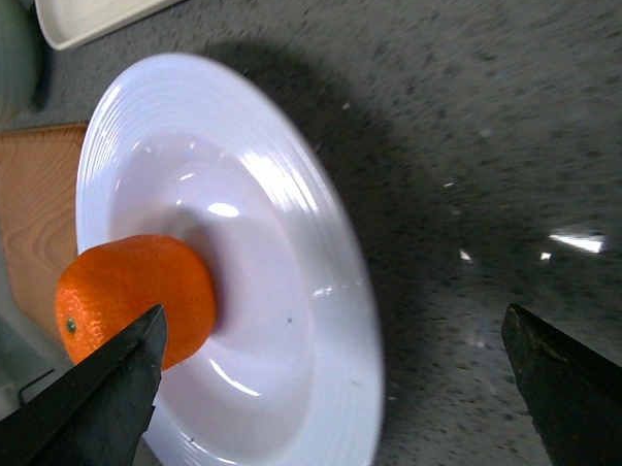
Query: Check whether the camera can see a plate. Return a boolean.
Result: True
